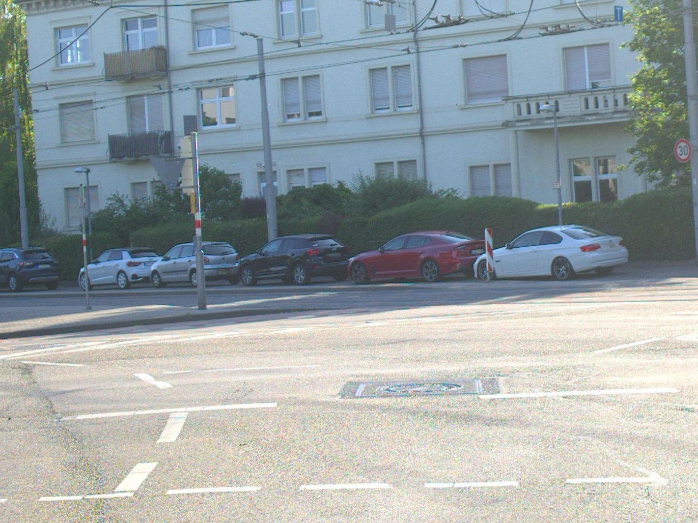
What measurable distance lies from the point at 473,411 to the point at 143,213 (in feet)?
189

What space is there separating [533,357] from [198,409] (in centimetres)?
440

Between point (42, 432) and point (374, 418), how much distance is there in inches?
96.2

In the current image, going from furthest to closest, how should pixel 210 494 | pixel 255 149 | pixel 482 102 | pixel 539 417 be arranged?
pixel 255 149
pixel 482 102
pixel 539 417
pixel 210 494

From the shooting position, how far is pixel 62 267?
218 feet

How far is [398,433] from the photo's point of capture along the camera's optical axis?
38.5 ft

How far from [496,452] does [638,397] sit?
2.83 metres

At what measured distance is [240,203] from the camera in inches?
2491

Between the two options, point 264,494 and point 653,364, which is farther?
point 653,364

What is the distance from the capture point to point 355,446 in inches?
434

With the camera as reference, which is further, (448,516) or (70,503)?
(70,503)

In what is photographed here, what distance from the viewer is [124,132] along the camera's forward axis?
80.1 metres

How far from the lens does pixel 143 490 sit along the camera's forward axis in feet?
31.8

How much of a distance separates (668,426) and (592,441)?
82 centimetres

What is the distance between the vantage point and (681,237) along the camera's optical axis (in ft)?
151

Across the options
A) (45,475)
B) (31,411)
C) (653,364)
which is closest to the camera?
(45,475)

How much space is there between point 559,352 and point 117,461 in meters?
7.12

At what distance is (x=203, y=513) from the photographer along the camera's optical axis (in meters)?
8.89

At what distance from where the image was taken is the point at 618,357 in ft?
53.2

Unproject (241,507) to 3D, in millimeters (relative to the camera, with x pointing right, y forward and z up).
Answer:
(-558, 9102, -1270)

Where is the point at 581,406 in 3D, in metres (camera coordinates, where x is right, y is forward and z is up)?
(1.69, 12.66, -1.05)

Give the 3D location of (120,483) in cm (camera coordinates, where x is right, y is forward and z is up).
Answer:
(-130, 996, -125)
